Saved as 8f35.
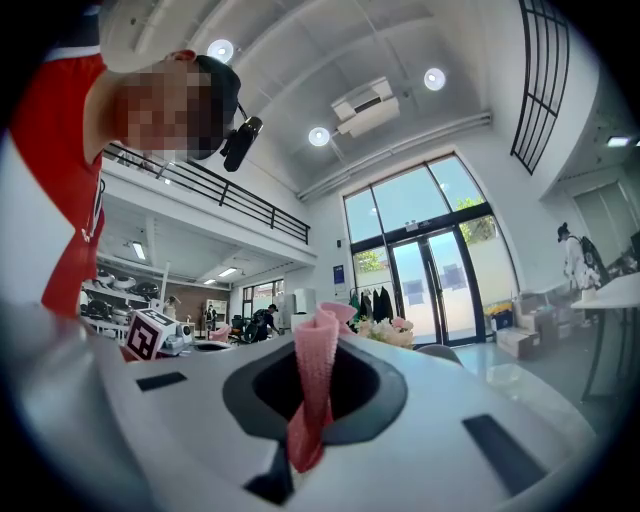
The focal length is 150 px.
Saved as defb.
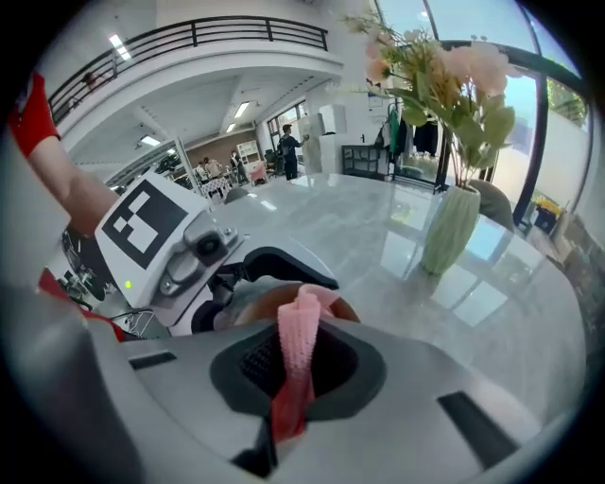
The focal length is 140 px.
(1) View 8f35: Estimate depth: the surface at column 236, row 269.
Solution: From the lens, the surface at column 236, row 269 is about 13.5 feet away.
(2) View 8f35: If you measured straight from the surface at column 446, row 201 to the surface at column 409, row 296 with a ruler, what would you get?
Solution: Measured in 3D, the distance from the surface at column 446, row 201 to the surface at column 409, row 296 is 8.1 feet.
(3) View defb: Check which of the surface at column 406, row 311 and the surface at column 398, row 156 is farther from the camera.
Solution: Of the pair the surface at column 406, row 311 and the surface at column 398, row 156, the one farther out is the surface at column 398, row 156.
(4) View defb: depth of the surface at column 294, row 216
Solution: The surface at column 294, row 216 has a depth from the camera of 1.4 feet.
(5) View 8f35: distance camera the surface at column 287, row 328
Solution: The camera's distance to the surface at column 287, row 328 comes out to 13.1 feet.
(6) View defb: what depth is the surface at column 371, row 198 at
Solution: The surface at column 371, row 198 has a depth from the camera of 1.5 feet.
